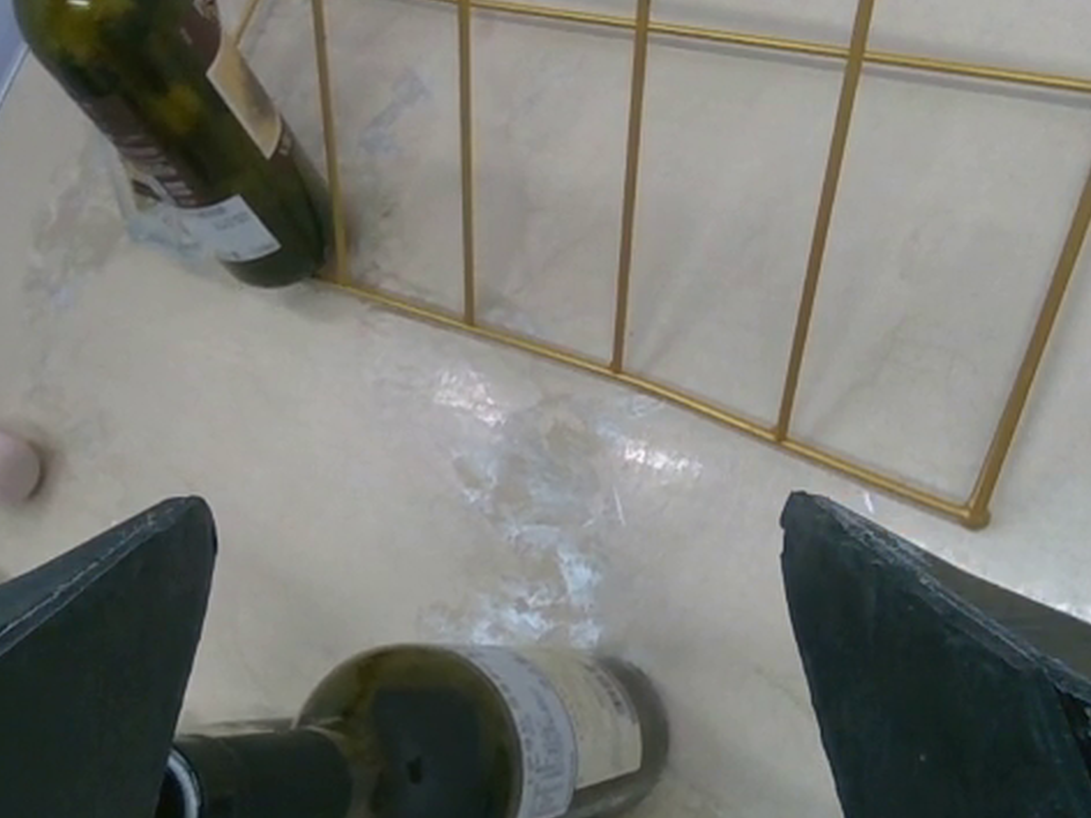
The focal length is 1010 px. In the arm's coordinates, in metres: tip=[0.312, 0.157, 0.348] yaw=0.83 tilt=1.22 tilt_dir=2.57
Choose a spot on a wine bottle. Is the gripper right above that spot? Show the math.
Wine bottle: at (123, 35)
Where the gripper would land: (808, 714)
Offset right in the image ≈ -0.218 m
Offset up in the image ≈ 0.263 m
Image right, in the arm's axes = (cos(yaw), sin(yaw)) = (cos(0.83), sin(0.83)) = (0.675, 0.738)
Image up, in the arm's axes = (-sin(yaw), cos(yaw)) = (-0.738, 0.675)
Move = offset right × image right + offset up × image up = -0.218 × (0.675, 0.738) + 0.263 × (-0.738, 0.675) = (-0.341, 0.017) m
Target = tip + move = (0.312, 0.157) + (-0.341, 0.017) = (-0.029, 0.174) m
Length of the move = √((-0.341)² + 0.017²) = 0.341 m
Lined up (within 0.02 m)? 0.341 ≥ 0.02, so no
